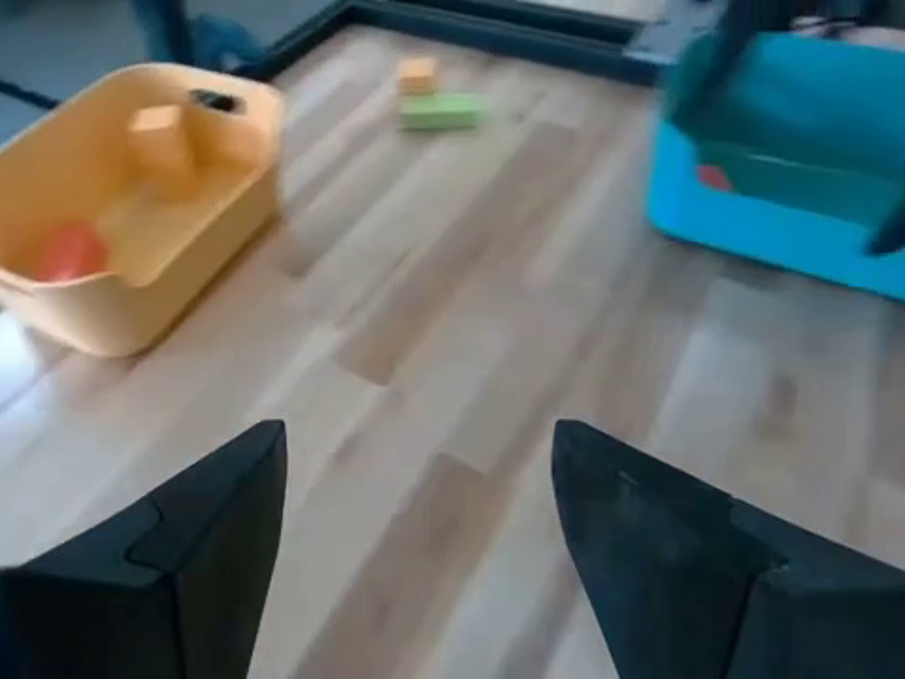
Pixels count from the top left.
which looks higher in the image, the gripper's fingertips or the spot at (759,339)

The spot at (759,339).

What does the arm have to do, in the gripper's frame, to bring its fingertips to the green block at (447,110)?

Right 5.1 centimetres, up 6.5 centimetres, forward 42.9 centimetres.

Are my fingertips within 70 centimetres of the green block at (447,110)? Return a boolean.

True

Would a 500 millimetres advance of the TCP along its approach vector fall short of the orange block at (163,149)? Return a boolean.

False

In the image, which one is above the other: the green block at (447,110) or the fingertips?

The green block at (447,110).

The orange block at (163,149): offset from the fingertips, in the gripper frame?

Left 15.5 centimetres, up 3.8 centimetres, forward 34.7 centimetres.

